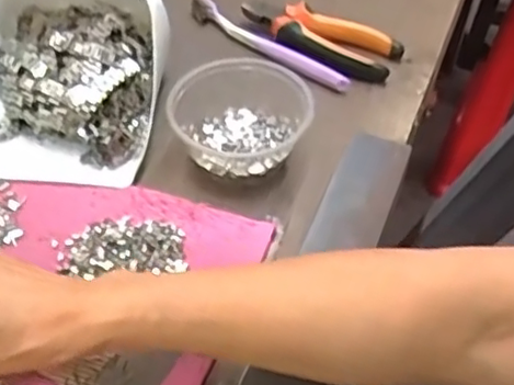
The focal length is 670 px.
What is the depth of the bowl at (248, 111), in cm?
52.2
